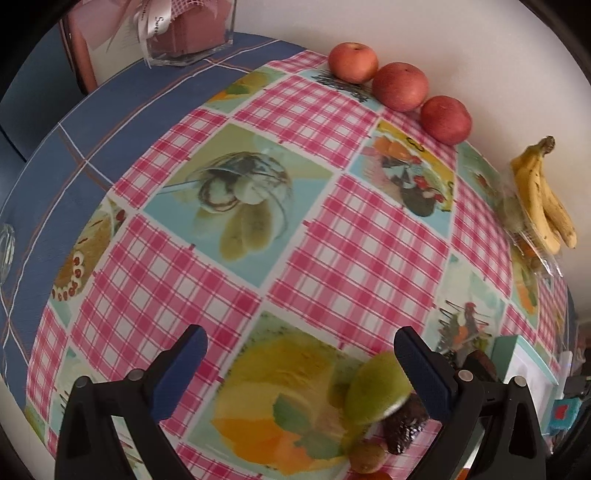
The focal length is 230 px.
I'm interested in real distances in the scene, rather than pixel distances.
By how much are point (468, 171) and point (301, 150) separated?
0.800 ft

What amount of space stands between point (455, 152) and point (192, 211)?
0.339 metres

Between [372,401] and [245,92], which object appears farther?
[245,92]

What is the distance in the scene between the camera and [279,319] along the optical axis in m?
0.140

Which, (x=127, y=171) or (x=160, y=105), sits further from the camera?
(x=160, y=105)

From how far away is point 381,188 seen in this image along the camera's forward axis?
0.182 meters

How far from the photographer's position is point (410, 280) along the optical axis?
0.541 feet

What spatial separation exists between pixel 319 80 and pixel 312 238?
222 millimetres

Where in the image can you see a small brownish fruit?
[368, 458]

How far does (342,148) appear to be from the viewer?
18.7cm

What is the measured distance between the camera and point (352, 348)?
143mm

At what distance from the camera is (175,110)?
0.177 m

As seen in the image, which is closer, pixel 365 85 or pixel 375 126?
pixel 375 126

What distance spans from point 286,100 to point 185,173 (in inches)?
5.21

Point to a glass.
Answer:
[6,251]

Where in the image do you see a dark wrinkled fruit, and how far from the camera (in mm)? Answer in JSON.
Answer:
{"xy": [405, 430], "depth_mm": 104}

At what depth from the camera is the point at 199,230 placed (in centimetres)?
14.7

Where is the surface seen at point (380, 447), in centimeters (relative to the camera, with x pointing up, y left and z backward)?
(-13.0, -5.6, -10.9)

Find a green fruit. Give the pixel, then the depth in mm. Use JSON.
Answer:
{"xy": [377, 388], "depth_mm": 109}

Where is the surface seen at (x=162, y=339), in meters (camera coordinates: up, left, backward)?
(-0.052, 0.089, -0.121)

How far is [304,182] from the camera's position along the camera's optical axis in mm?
171
